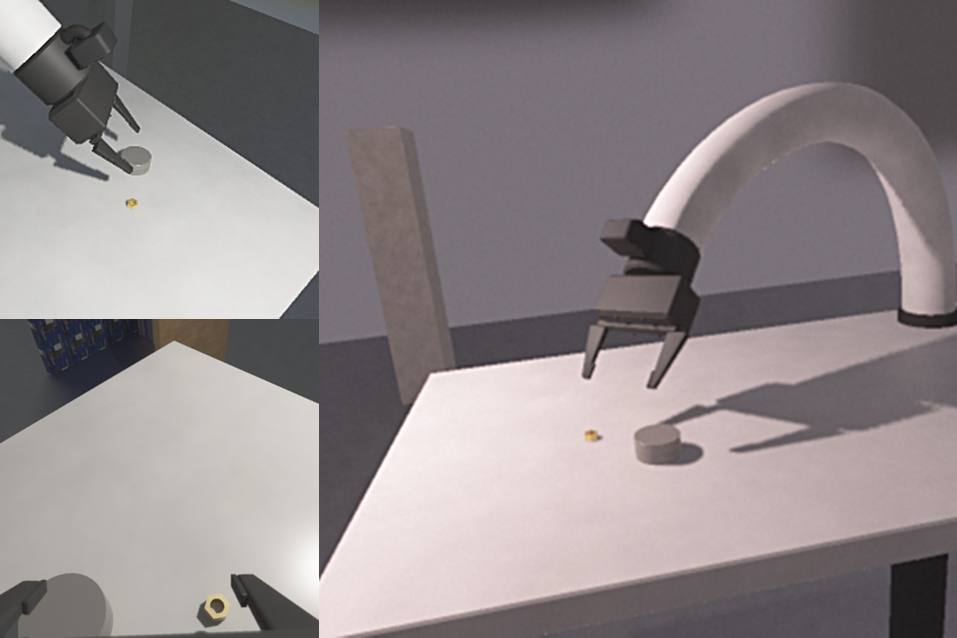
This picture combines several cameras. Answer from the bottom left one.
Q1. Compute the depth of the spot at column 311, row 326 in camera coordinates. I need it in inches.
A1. 88 in.

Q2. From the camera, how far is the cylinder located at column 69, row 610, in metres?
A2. 0.17 m.

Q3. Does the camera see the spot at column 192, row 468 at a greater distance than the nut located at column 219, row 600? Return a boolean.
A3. True

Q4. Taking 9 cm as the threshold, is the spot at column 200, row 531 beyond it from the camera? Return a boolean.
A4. True

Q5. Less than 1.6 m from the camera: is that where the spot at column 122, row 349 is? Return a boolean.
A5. False

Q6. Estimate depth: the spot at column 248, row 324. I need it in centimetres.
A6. 228 cm.

